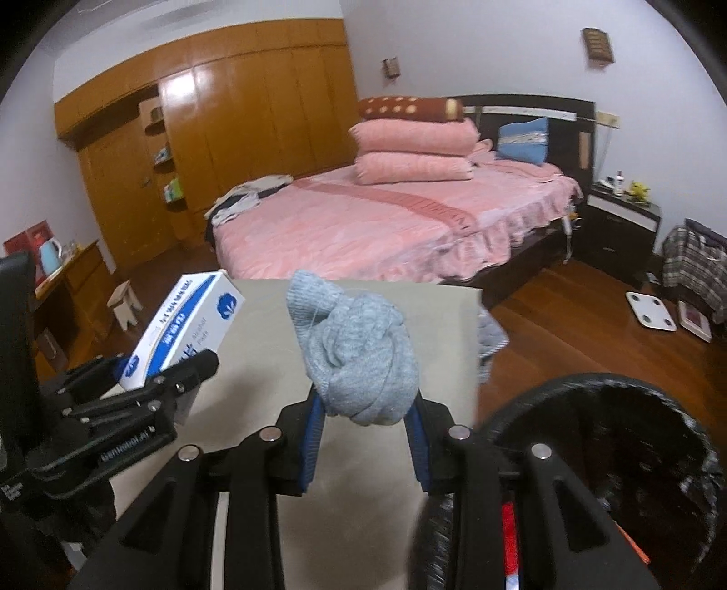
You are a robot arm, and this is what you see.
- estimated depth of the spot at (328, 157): 3.07 metres
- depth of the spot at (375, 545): 0.16 metres
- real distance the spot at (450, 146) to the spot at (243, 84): 2.58 metres
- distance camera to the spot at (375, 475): 0.21 metres
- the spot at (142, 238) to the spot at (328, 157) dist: 2.55 metres
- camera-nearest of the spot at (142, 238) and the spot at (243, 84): The spot at (243, 84)
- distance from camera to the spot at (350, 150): 3.16 metres
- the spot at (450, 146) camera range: 1.11 metres
